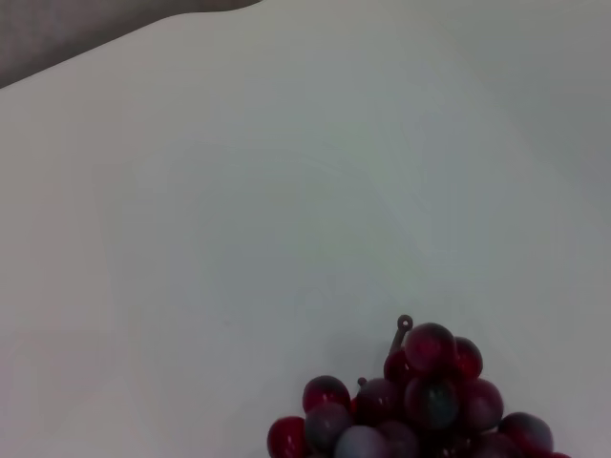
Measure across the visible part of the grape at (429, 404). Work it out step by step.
True size ~ 1.7 cm
Edges: (404, 404), (459, 404)
Size in pixels = 459 - 404 = 55 px
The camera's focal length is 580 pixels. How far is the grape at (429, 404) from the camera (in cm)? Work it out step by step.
Depth = focal length * true size / size in pixels = 580 * 1.7 / 55 = 17.9 cm
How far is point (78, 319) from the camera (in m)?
0.277
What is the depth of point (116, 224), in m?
0.299
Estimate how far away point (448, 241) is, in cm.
28.3
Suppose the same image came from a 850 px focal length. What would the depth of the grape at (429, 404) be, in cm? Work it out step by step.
Depth = focal length * true size / size in pixels = 850 * 1.7 / 55 = 26.3 cm
